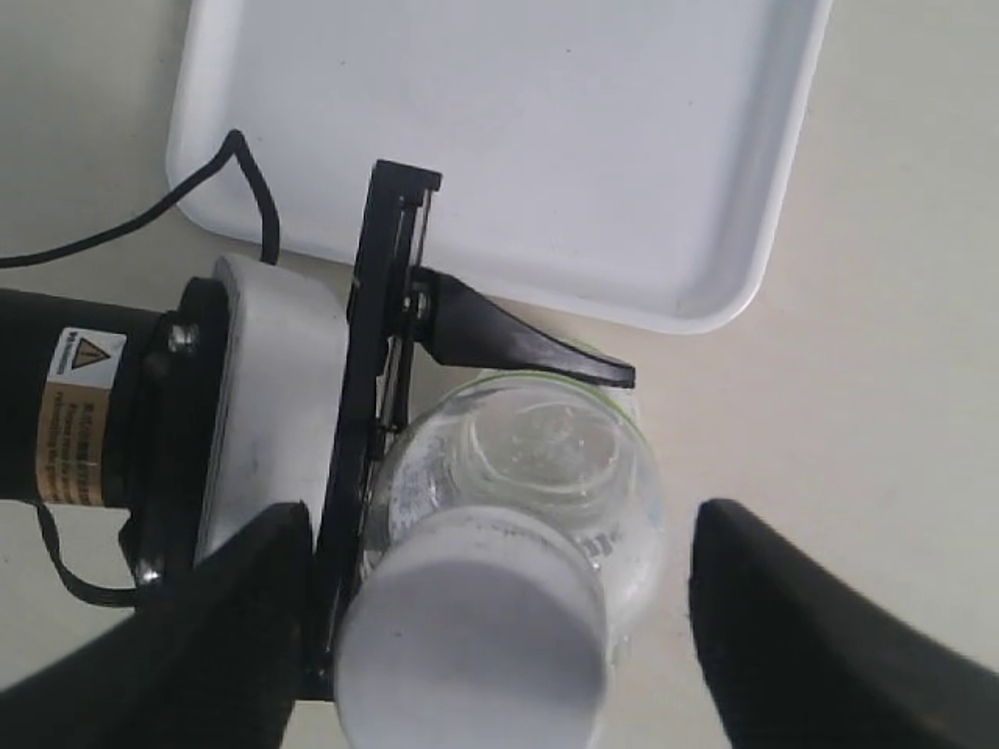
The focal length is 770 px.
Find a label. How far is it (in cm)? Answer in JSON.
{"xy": [88, 354], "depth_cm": 19.7}
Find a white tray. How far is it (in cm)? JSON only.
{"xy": [609, 139], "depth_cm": 32.6}
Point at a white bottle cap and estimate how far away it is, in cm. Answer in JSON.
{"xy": [473, 640], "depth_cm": 10.7}
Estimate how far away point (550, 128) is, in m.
0.329
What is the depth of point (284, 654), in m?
0.104
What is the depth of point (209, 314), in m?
0.144
